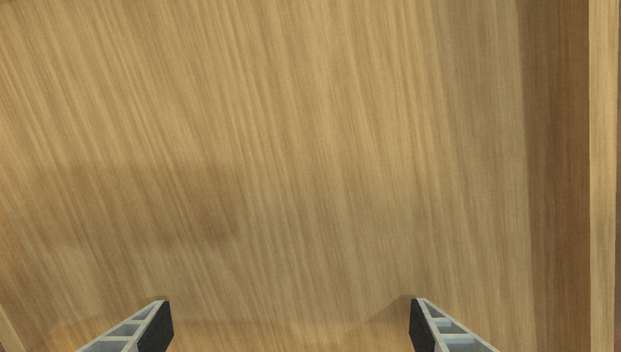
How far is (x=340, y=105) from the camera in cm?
11.6

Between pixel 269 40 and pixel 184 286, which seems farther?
pixel 184 286

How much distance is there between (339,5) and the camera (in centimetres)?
10.7

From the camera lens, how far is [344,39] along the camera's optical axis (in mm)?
110

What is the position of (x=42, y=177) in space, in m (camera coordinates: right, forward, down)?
(-0.095, 0.126, 0.000)

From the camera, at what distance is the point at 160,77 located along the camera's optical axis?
11.5 cm

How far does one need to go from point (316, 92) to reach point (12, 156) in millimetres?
108

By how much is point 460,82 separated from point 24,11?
0.453 feet

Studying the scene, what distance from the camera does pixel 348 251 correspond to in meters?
0.131

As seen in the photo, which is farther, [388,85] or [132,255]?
[132,255]

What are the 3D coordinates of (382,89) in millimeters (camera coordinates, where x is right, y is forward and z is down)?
(23, 114, -28)

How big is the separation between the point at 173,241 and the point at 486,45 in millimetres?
125

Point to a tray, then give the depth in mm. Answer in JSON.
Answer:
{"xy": [308, 171], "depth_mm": 123}

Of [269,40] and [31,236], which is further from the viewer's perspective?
[31,236]

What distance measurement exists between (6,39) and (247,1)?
3.08 inches

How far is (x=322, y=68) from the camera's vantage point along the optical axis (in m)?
0.113

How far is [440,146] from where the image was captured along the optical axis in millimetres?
119

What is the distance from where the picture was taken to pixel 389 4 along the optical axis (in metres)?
0.107
